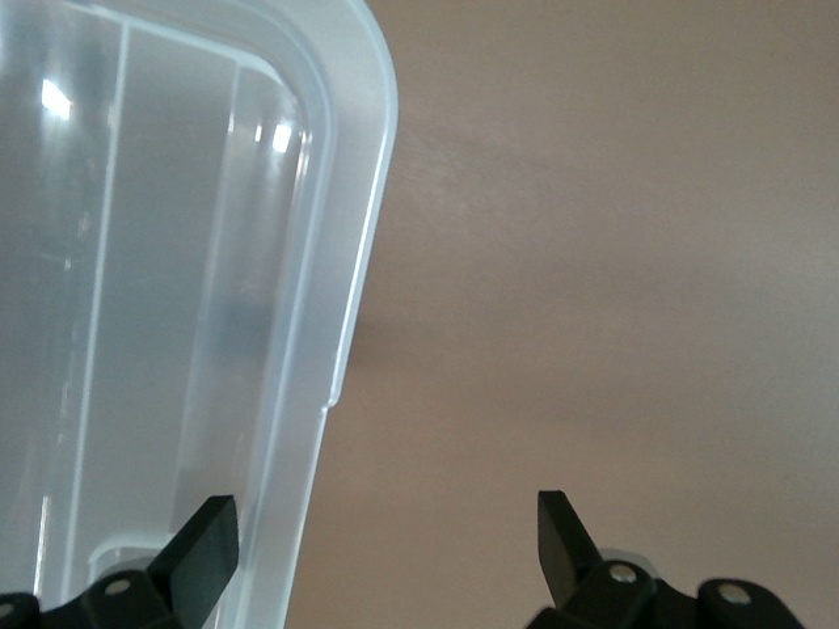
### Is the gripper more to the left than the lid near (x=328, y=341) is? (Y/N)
N

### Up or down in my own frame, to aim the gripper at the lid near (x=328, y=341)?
up

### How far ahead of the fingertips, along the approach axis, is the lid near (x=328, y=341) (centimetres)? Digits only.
2.1

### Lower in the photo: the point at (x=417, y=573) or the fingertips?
the point at (x=417, y=573)

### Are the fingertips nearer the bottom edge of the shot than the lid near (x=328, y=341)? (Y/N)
Y

